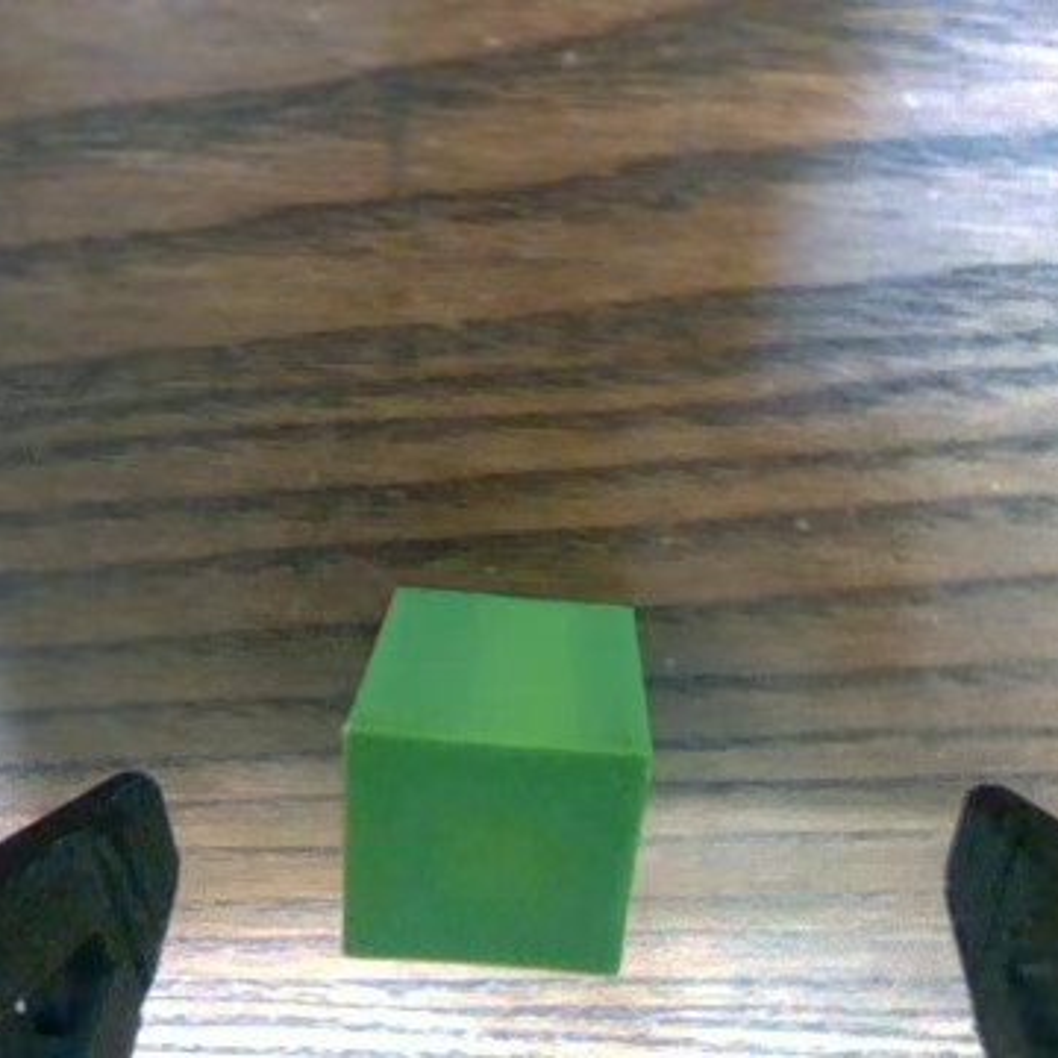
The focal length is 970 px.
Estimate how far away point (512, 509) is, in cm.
9.9
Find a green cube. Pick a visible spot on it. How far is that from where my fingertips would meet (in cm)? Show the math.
Where the fingertips would meet: pixel (559, 834), depth ≈ 9.9 cm
Green cube: pixel (498, 736), depth ≈ 7.7 cm
Ahead = object depth - fingertip depth = 7.7 - 9.9 = -2.2 cm
Right of the fingertips ≈ -0.5 cm
Down from the fingertips ≈ -1.5 cm
Distance = √(ahead² + right² + down²) = √((-2.2)² + (-0.5)² + (-1.5)²) = 2.7 cm
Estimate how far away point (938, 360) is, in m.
0.093
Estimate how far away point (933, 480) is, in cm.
9.8
